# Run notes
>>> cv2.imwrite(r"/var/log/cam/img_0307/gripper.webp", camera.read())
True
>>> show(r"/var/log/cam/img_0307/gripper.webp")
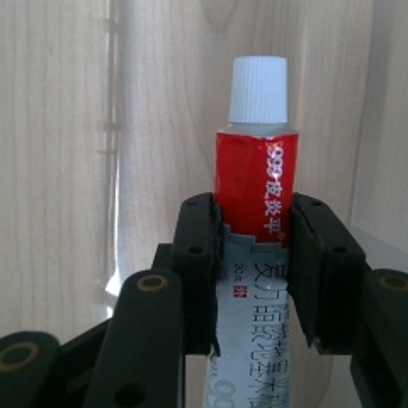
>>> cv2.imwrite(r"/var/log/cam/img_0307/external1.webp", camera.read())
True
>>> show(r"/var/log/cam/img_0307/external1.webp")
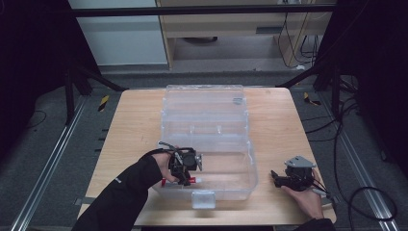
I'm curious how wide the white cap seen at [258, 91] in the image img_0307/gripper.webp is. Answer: approx. 1.4 cm
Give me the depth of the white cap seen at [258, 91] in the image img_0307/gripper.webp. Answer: approx. 9.1 cm
